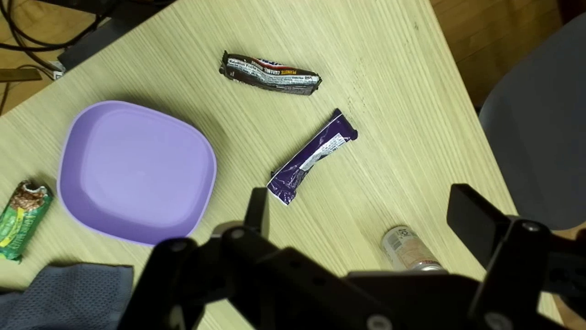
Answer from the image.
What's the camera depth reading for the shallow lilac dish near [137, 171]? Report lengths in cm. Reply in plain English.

Measured from the camera, the shallow lilac dish near [137, 171] is 45.4 cm away.

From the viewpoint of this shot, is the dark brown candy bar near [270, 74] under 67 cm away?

yes

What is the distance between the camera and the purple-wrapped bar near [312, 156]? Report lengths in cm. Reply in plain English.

The estimated depth of the purple-wrapped bar near [312, 156] from the camera is 44.7 cm.

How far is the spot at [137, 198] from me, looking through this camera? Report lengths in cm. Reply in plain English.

The camera is separated from the spot at [137, 198] by 46.5 cm.

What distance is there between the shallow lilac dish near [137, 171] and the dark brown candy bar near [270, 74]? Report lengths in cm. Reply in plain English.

The distance of the shallow lilac dish near [137, 171] from the dark brown candy bar near [270, 74] is about 22.4 cm.

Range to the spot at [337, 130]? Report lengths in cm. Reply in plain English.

The range from the camera to the spot at [337, 130] is 44.5 cm.

